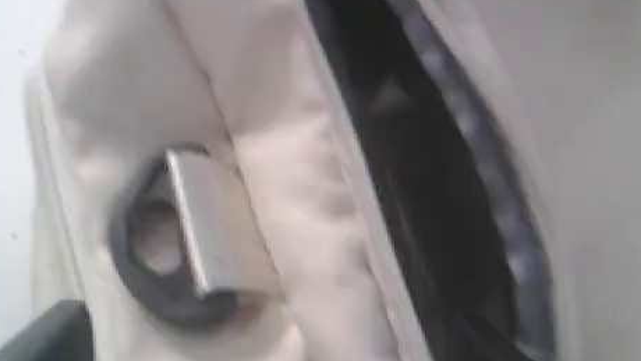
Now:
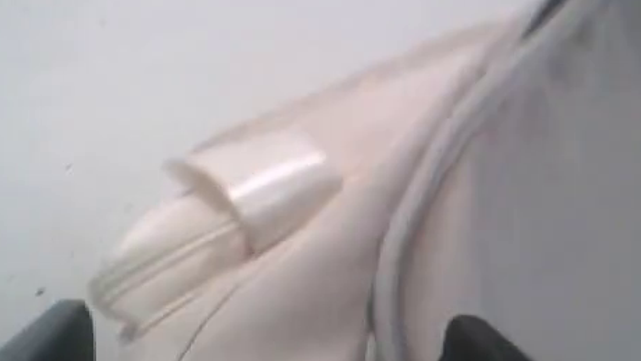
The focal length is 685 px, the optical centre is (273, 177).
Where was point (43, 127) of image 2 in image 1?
out of view
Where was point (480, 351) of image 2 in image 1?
on the gripper
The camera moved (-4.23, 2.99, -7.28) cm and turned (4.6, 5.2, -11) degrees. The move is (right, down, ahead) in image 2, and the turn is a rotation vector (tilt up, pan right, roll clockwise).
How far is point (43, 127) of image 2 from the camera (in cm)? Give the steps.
Match in image 1: out of view, so can't triangulate
Depth ≈ 37.9 cm
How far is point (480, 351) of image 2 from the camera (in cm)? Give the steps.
Match in image 1: it moves with the camera, so can't triangulate
Depth ≈ 10.3 cm
